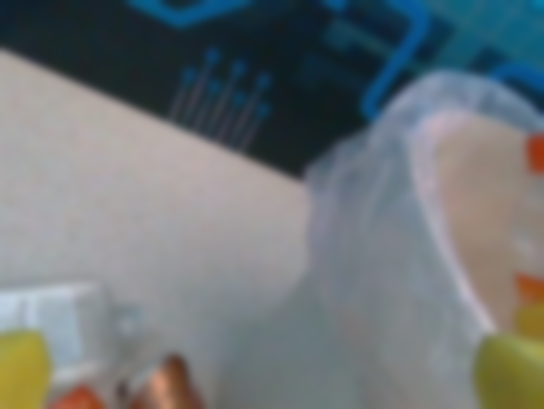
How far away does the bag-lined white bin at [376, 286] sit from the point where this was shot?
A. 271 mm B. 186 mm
B. 186 mm
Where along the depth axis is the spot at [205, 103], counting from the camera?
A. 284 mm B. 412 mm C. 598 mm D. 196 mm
C. 598 mm
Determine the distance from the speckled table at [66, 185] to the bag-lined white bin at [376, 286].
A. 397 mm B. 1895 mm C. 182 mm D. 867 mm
A. 397 mm
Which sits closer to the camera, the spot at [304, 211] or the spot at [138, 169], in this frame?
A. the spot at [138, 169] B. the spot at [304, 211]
A. the spot at [138, 169]
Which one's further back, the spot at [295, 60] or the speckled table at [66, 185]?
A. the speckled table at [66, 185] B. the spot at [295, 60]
B. the spot at [295, 60]
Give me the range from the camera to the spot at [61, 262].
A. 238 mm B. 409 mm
B. 409 mm
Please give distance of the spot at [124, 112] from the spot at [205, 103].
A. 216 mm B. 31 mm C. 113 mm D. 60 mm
C. 113 mm
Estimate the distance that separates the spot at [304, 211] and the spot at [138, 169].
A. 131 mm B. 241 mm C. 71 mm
B. 241 mm
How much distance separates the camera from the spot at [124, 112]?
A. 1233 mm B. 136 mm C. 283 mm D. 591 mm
D. 591 mm
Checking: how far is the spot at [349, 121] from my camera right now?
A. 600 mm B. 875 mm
A. 600 mm
